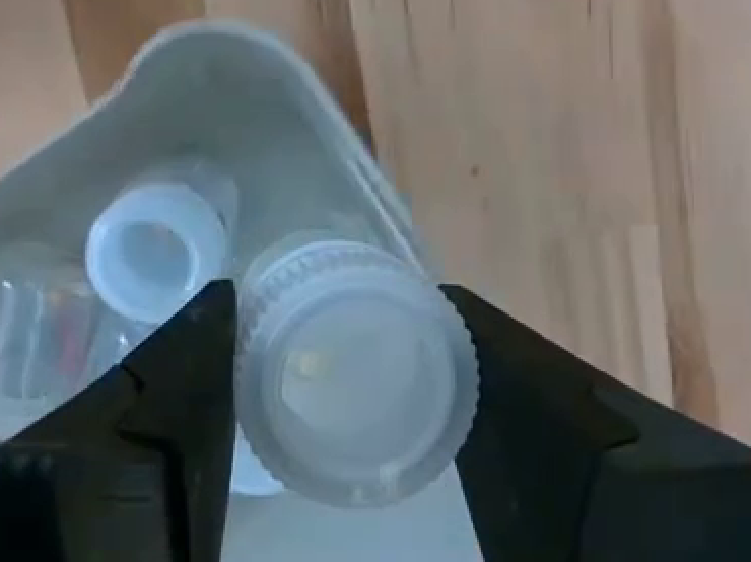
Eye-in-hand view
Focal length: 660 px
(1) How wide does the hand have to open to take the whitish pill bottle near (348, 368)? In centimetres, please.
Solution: ~3.2 centimetres
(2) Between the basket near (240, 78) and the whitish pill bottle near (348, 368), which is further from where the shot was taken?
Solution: the basket
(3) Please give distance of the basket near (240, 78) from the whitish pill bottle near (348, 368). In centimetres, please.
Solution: ~14.6 centimetres
